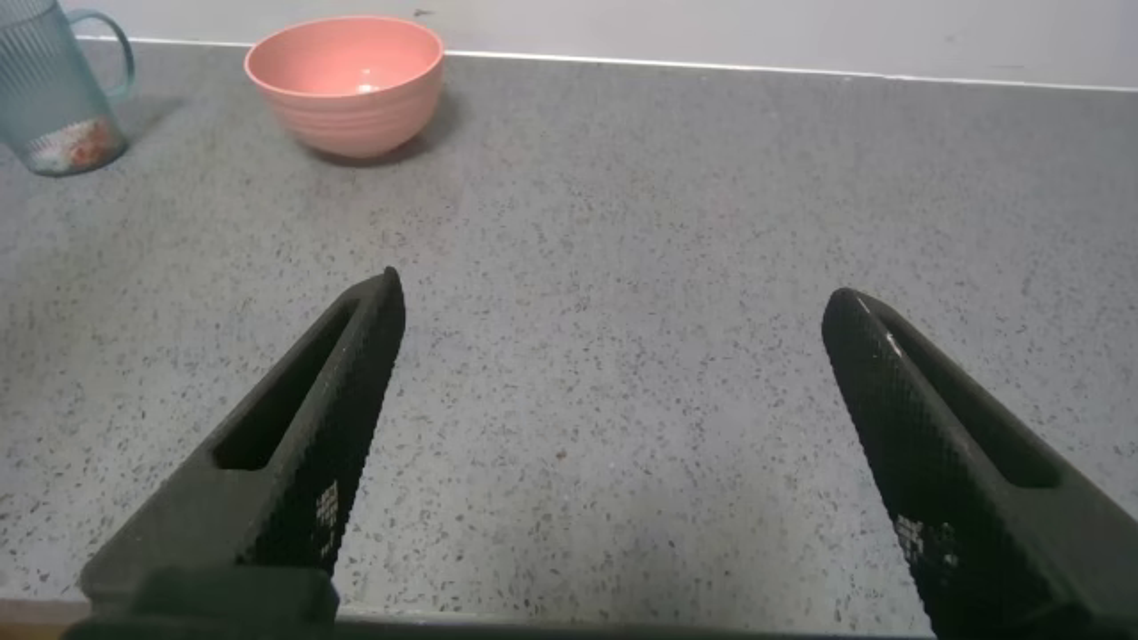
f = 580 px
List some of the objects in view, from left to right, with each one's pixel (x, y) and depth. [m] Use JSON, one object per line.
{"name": "clear blue mug", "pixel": [56, 116], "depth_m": 0.422}
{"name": "pink bowl", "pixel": [352, 86], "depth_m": 0.500}

